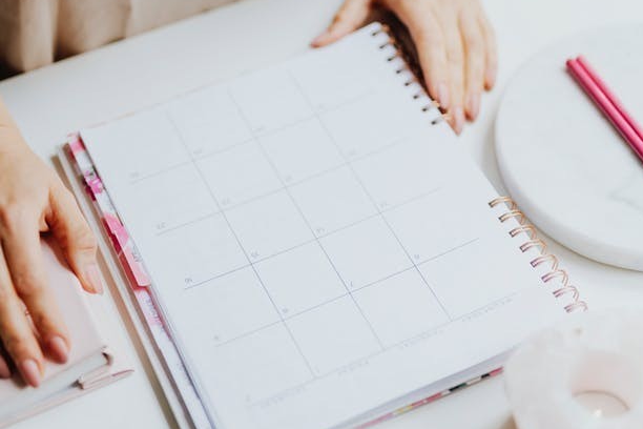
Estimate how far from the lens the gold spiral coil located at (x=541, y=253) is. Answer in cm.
~104.5 cm

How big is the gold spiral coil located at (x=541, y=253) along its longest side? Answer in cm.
~10.1 cm

